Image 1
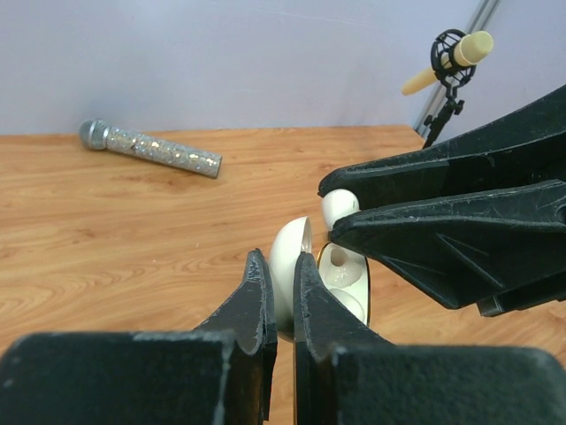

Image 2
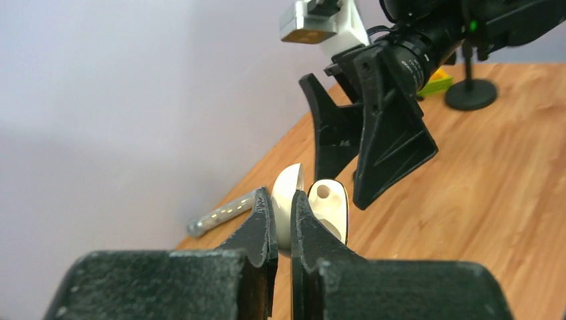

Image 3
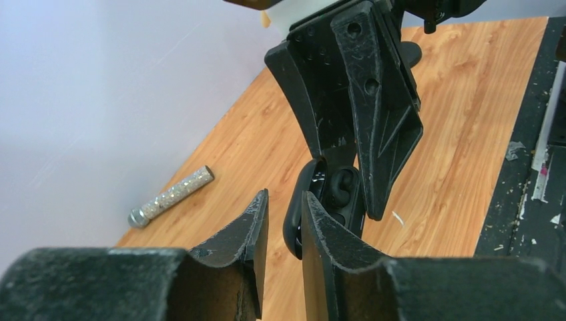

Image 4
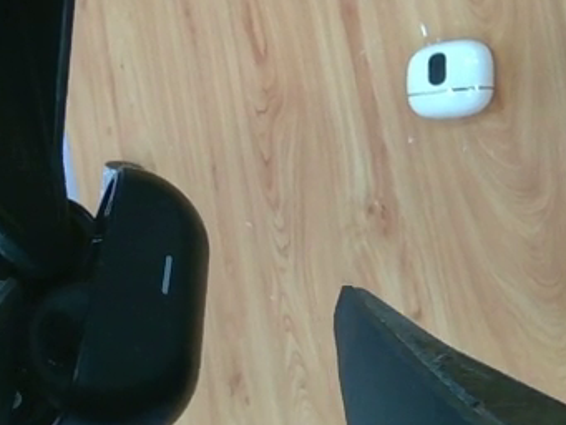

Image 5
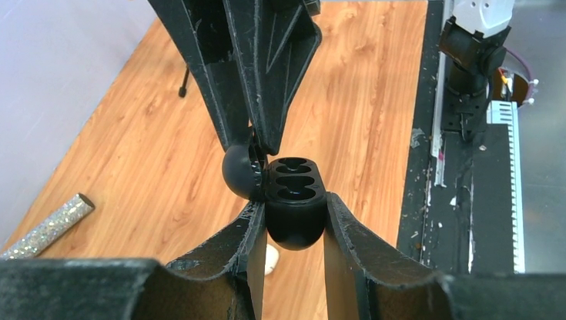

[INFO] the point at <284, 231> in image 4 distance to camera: 577 millimeters
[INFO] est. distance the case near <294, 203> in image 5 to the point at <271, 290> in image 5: 413 millimeters
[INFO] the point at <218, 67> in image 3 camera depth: 834 millimeters
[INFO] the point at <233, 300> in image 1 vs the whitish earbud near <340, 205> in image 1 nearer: The point at <233, 300> in image 1
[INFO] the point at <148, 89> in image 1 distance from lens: 667 millimeters
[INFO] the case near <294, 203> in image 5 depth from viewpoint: 118 millimeters
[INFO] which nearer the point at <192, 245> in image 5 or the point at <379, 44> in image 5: The point at <192, 245> in image 5
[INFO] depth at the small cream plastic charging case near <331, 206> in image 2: 157 millimeters
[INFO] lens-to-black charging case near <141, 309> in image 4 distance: 138 millimeters
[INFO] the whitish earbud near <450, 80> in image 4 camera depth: 435 millimeters
